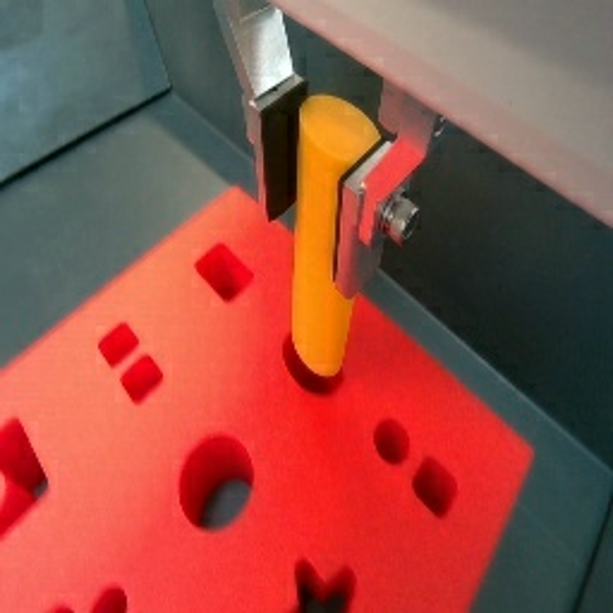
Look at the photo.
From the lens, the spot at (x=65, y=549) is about 163 millimetres away.
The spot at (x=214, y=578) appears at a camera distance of 159 millimetres.
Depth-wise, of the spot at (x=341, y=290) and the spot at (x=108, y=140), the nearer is the spot at (x=341, y=290).
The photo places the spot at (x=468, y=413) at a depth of 196 millimetres.
